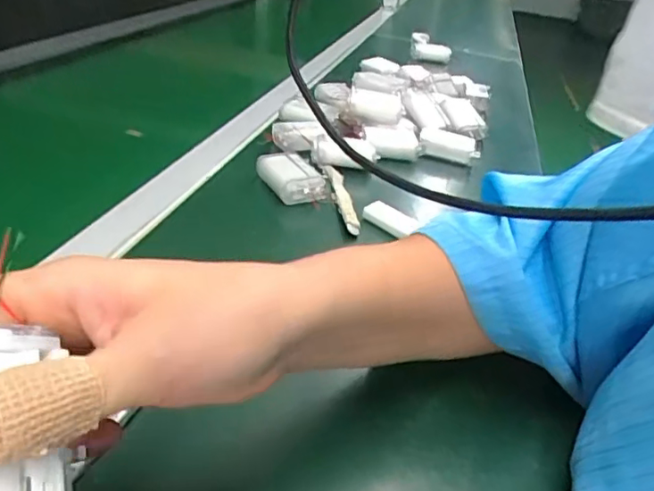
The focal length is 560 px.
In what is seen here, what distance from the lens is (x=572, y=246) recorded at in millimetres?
276

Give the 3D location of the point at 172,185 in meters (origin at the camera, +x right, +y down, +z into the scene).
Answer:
(-0.128, -0.050, 0.462)

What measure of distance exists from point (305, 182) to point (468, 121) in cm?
29.1

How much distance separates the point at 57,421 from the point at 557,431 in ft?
0.787

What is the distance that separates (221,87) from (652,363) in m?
0.782

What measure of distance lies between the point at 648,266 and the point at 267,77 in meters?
0.735

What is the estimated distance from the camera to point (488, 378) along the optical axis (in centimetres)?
30.3

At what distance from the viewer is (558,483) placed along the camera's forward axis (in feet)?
0.879

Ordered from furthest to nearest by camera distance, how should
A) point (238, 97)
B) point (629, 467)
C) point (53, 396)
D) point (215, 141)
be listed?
point (238, 97) → point (215, 141) → point (629, 467) → point (53, 396)

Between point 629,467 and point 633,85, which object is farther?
point 633,85

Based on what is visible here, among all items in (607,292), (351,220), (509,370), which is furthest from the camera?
(351,220)

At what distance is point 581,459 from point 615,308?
7.0 cm

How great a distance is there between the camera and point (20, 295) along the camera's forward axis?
0.169 m

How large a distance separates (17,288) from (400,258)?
0.155 m

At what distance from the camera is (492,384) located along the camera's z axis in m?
0.301

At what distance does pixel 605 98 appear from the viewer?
623mm

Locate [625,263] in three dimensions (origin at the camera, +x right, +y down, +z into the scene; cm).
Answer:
(13.4, 0.8, 25.0)

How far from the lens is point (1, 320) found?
0.169m

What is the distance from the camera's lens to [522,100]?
0.976 m

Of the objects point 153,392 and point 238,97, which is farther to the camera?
point 238,97

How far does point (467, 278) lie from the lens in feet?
0.874

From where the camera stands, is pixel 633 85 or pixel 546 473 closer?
pixel 546 473

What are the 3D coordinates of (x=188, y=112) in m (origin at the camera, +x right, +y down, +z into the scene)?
(-0.228, -0.220, 0.919)
